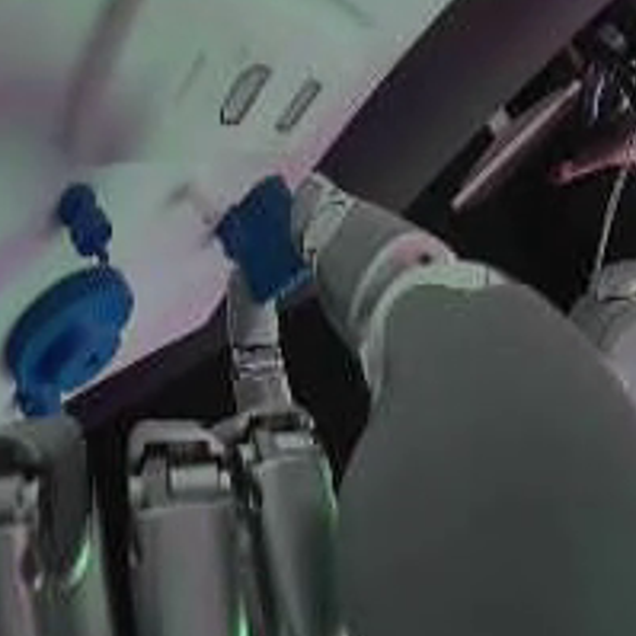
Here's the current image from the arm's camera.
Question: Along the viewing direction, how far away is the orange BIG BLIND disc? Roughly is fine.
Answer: This photo doesn't show any orange BIG BLIND disc.

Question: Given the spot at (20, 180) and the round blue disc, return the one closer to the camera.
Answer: the spot at (20, 180)

